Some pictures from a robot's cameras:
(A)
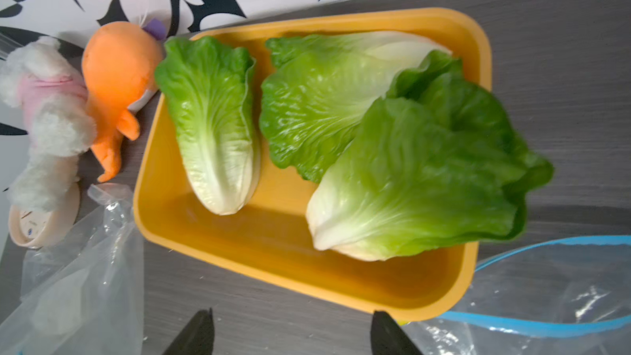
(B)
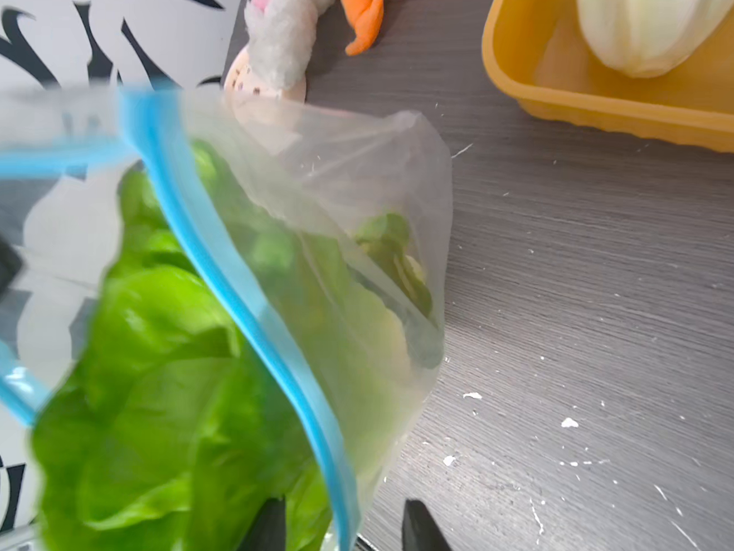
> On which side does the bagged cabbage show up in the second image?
Right.
